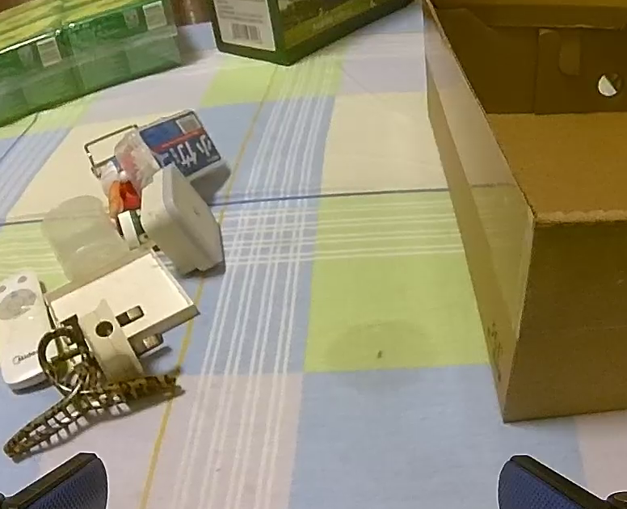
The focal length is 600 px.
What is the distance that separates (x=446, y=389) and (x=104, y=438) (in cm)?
19.4

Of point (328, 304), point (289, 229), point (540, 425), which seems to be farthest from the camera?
point (289, 229)

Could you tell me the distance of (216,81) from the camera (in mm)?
672

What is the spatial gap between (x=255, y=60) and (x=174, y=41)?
10.4 centimetres

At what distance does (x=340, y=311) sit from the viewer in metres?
0.376

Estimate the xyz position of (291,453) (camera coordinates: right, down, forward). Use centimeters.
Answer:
(-1.1, 10.2, 29.9)

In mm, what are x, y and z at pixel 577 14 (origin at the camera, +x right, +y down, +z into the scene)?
(229, -215, 467)

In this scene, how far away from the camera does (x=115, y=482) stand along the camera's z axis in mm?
294

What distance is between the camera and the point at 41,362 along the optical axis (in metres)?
0.335

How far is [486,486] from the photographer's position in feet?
0.888

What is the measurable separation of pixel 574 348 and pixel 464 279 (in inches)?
5.25

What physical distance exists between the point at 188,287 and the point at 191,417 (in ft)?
0.370

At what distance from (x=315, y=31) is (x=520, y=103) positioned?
0.900ft

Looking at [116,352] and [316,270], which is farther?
[316,270]

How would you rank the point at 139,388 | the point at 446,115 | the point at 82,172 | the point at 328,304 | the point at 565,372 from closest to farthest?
the point at 565,372 → the point at 139,388 → the point at 328,304 → the point at 446,115 → the point at 82,172

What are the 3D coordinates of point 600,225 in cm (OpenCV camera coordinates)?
(11.0, -1.3, 21.4)

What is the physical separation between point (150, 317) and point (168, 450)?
0.108 metres

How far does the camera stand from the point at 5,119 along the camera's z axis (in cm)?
67.0

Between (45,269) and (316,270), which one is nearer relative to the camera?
(316,270)

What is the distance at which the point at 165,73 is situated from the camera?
713 mm

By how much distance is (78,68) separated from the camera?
0.670m

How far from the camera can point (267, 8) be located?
638 millimetres

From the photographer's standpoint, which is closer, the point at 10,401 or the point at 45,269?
the point at 10,401
